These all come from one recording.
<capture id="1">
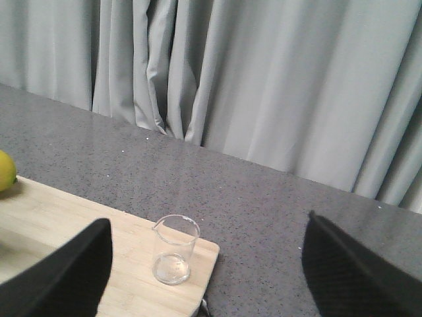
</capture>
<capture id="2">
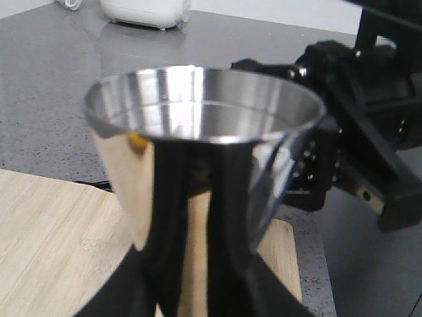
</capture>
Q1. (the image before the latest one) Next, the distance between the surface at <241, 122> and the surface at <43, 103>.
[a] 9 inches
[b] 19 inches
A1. b

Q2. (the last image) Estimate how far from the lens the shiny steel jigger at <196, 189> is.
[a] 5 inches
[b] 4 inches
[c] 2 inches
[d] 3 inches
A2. d

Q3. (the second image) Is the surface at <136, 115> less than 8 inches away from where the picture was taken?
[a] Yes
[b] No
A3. a

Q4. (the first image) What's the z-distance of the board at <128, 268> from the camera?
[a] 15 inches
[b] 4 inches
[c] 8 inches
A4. a

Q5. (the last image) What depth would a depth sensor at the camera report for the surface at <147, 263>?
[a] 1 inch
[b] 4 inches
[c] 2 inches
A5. b

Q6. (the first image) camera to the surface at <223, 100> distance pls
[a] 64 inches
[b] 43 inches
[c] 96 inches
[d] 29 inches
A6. d

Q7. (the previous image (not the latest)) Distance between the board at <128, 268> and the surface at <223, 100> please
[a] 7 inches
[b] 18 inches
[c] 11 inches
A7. b

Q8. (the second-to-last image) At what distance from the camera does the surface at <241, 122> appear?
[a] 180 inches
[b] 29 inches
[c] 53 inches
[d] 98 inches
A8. b

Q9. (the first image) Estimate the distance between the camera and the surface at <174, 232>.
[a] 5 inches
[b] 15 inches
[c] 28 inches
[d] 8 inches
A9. b

